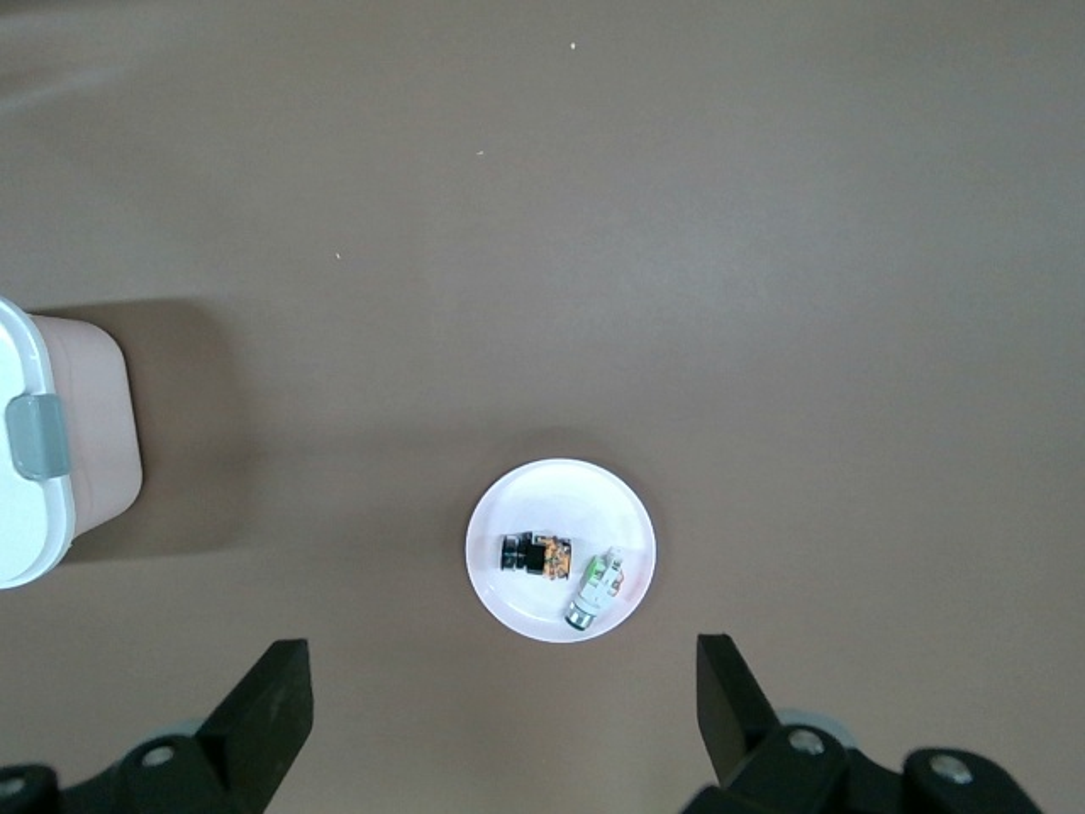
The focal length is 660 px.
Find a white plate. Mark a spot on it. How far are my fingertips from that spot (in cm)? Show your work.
Where the fingertips would meet: at (502, 648), depth ≈ 16.4 cm
White plate: at (560, 496), depth ≈ 64.6 cm
Ahead = object depth - fingertip depth = 64.6 - 16.4 = 48.2 cm
Right of the fingertips ≈ 2.5 cm
Down from the fingertips ≈ 2.5 cm
Straight-line distance = √(ahead² + right² + down²) = √(48.2² + 2.5² + 2.5²) = 48.3 cm
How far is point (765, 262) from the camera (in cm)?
62.0
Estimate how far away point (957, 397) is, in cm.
62.8
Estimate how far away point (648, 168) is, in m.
0.615
